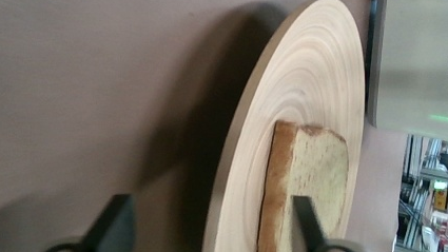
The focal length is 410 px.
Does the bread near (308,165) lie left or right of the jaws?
For the bread near (308,165), it's right.
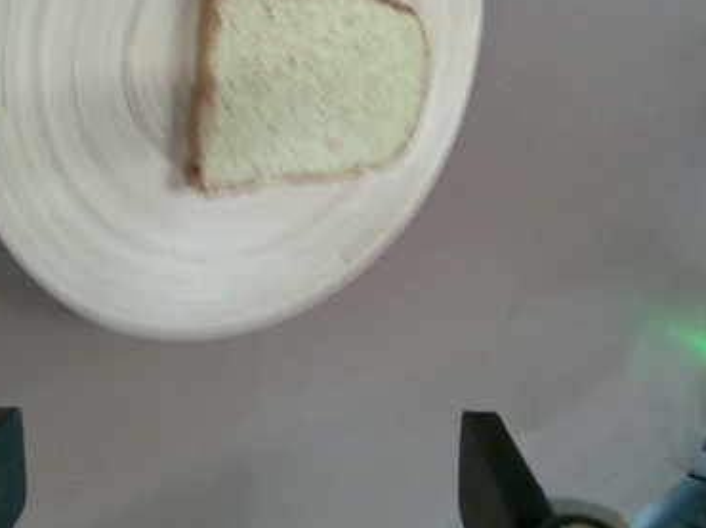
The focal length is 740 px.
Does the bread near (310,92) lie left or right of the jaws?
For the bread near (310,92), it's right.
